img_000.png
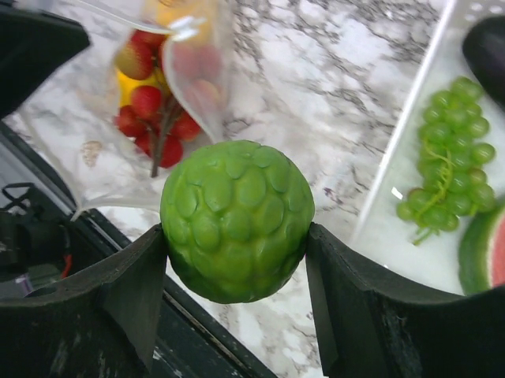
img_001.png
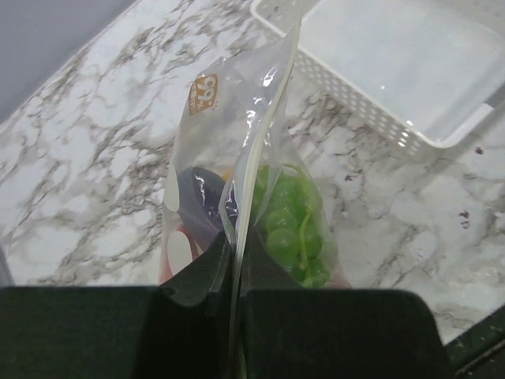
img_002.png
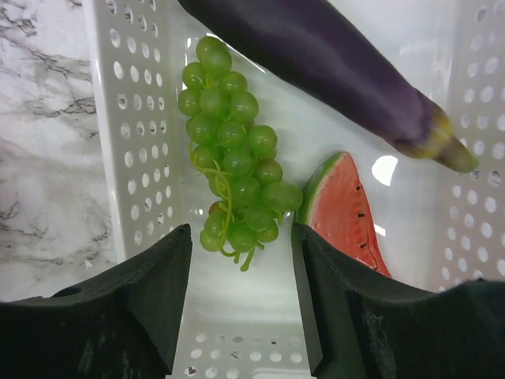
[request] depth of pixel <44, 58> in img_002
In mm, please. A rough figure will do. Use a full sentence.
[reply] The distance between the lens and pixel <44, 58> in img_002 is 224 mm.
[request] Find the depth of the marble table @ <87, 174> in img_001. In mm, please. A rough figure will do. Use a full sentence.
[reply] The marble table @ <87, 174> in img_001 is at a depth of 509 mm.
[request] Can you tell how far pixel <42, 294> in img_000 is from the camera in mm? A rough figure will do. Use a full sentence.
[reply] The camera sees pixel <42, 294> in img_000 at a depth of 70 mm.
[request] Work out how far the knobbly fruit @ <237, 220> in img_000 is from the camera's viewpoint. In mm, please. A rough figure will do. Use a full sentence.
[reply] The knobbly fruit @ <237, 220> in img_000 lies at roughly 118 mm from the camera.
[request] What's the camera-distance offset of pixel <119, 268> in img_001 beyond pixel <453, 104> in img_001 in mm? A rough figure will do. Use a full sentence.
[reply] From the viewpoint, pixel <119, 268> in img_001 is farther than pixel <453, 104> in img_001 by approximately 75 mm.
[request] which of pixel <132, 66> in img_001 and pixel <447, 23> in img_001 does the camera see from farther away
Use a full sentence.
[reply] Between pixel <132, 66> in img_001 and pixel <447, 23> in img_001, the greater distance from the camera belongs to pixel <132, 66> in img_001.
